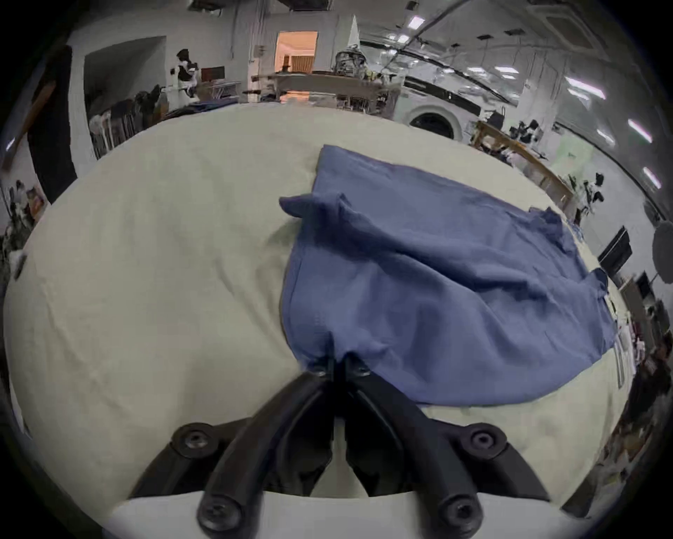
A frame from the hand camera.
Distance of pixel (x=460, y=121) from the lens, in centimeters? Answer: 94.8 cm
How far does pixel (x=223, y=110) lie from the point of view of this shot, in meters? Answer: 0.481 m
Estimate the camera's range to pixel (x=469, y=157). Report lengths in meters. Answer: 0.504 m
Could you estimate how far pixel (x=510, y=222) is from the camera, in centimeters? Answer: 24.2 cm
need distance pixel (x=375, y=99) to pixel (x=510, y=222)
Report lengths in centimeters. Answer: 145.0 cm
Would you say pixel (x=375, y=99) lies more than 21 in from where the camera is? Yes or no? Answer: Yes
